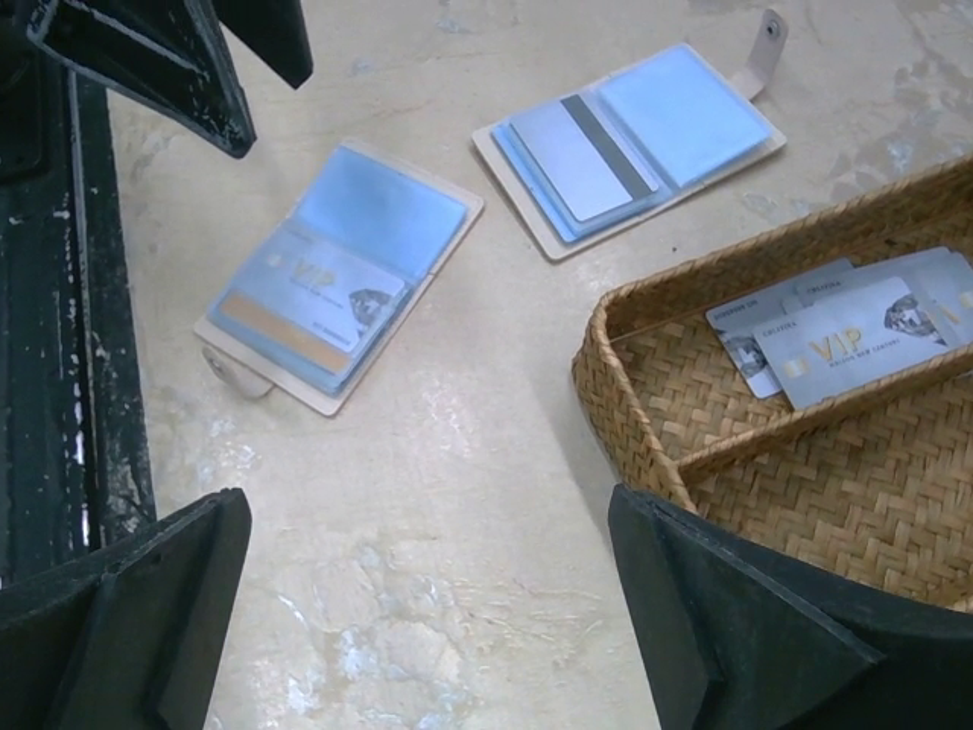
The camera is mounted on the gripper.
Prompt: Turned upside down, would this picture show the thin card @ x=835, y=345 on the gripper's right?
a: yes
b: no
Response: b

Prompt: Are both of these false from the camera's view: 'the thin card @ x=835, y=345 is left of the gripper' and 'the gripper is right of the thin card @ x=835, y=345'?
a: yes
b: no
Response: a

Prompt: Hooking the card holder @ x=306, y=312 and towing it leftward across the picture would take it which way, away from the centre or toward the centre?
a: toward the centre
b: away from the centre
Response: b

